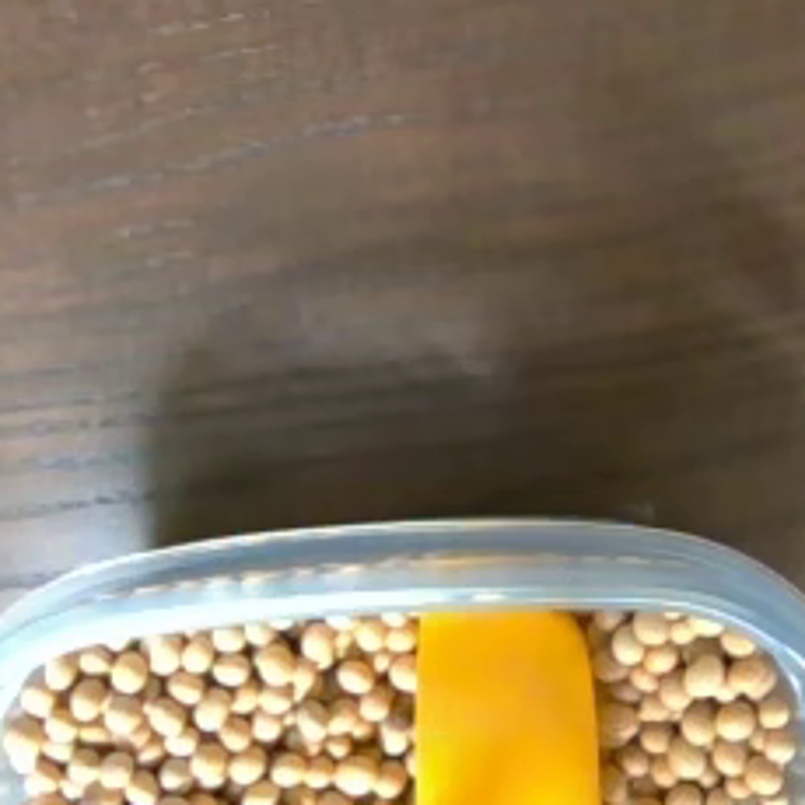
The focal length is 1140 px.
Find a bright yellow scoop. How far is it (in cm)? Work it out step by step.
Pixel: (509, 705)
Endpoints: (418, 780), (596, 780)
Apparent span = 596 − 418 = 178 px
Actual span ≈ 3.0 cm
Distance = focal length × actual span ÷ apparent span = 1140 × 3.0 ÷ 178 = 19.2 cm
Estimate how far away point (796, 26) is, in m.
0.237
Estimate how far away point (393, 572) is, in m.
0.183
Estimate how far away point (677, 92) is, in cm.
23.9
